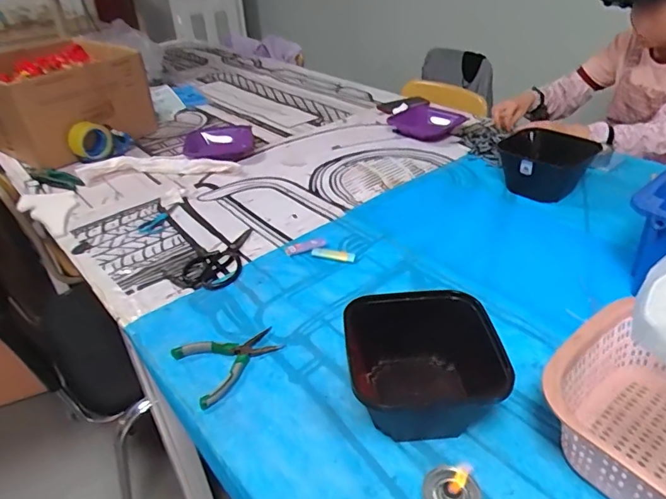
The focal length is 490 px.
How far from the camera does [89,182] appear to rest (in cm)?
137.0

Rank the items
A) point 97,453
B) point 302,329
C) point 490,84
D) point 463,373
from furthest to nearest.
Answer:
point 490,84 > point 97,453 > point 302,329 > point 463,373

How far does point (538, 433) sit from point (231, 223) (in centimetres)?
76.0

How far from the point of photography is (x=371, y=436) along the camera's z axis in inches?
23.66

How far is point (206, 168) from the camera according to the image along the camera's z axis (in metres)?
1.413

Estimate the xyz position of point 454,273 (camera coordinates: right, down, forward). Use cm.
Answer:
(22.4, 4.5, 90.1)

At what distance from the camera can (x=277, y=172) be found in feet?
4.438

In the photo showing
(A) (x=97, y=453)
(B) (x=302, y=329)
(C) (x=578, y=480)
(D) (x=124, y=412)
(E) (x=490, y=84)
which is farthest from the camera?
(E) (x=490, y=84)

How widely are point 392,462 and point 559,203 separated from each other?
2.418 ft

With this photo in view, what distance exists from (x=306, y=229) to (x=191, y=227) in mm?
271

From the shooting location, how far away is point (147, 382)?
3.610 ft

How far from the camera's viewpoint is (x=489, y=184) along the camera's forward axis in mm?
1161

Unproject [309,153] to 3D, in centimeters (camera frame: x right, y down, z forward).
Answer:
(-7.2, -29.1, 147.5)

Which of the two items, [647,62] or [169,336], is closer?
[169,336]

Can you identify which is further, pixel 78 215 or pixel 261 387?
pixel 78 215

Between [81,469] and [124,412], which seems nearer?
[124,412]

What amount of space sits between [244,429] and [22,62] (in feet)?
5.664

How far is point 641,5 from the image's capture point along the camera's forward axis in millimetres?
1279

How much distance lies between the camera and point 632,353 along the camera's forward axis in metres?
0.648

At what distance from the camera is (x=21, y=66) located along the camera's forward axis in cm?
172.4

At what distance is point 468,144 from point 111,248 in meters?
1.005

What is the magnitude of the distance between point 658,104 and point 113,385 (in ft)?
6.352

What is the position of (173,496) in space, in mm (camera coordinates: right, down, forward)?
(-460, 714, 1410)
